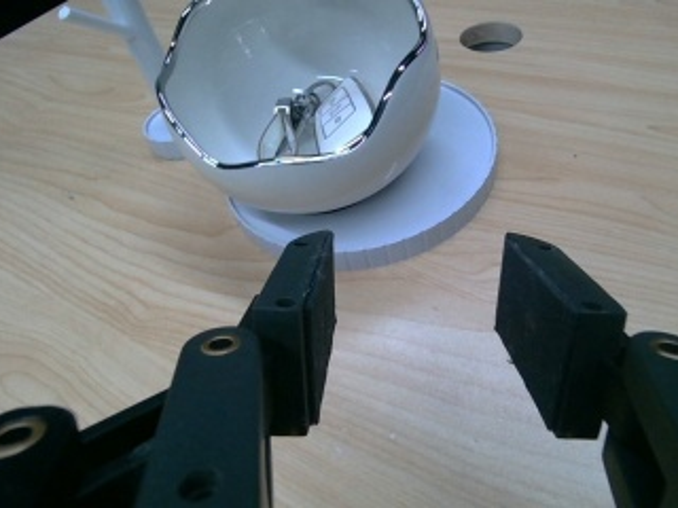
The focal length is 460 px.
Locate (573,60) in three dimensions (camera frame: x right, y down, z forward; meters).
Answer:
(0.170, -0.141, 0.318)

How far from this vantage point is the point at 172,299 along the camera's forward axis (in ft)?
0.844

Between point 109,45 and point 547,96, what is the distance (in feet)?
1.449

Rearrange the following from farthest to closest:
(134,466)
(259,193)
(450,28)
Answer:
1. (450,28)
2. (259,193)
3. (134,466)

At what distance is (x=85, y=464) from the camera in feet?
0.212

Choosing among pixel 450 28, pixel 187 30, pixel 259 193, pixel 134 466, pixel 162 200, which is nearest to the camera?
pixel 134 466

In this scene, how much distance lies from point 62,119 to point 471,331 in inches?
15.43

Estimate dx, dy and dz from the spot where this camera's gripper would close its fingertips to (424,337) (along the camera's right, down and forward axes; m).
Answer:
(0.020, 0.032, 0.097)

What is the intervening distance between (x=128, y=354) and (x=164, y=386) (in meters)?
0.031

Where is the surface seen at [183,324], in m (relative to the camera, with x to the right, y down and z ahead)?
(-0.079, 0.037, 0.245)

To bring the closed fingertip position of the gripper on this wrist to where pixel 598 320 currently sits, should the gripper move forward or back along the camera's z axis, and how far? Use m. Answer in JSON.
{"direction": "back", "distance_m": 0.041}

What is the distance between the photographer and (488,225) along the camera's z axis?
0.791 feet

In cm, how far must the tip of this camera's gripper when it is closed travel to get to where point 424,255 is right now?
13.0

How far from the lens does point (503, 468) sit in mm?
168

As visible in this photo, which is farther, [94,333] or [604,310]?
[94,333]

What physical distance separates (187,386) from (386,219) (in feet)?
0.611

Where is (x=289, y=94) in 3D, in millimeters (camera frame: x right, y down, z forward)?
(-30, -98, 285)

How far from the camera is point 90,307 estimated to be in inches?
10.51

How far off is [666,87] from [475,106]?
12.7 cm

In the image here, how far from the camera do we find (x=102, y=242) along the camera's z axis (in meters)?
0.300

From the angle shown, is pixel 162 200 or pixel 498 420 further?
pixel 162 200

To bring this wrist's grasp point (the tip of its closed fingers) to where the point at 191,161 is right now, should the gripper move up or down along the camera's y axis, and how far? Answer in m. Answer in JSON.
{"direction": "up", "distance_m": 0.049}

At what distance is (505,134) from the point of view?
0.284 meters

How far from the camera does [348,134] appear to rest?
241 mm

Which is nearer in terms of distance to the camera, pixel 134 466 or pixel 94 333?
pixel 134 466

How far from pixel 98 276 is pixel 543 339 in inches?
10.52

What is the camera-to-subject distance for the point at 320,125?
10.32 inches
